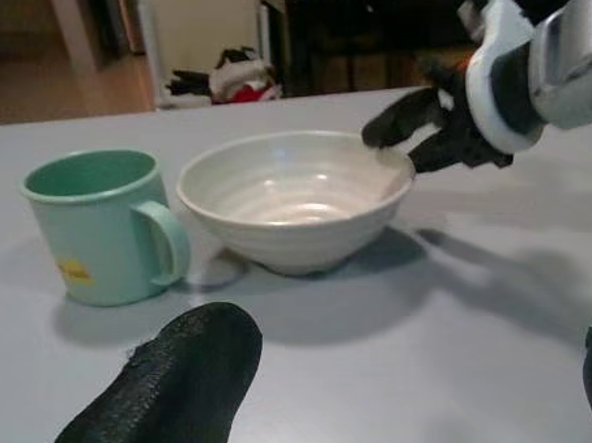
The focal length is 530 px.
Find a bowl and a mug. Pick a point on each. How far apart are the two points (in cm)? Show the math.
Bowl: at (293, 197), depth: about 41.0 cm
Mug: at (102, 224), depth: about 30.1 cm
Difference across the image: about 9.9 cm
Depth difference = 41.0 - 30.1 = 10.9 cm
Distance = sqrt(difference across the image^2 + depth difference^2) = sqrt(9.9^2 + 10.9^2) = 14.7 cm
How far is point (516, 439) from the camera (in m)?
0.25
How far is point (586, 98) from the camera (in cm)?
26.3
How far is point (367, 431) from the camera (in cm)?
25.9
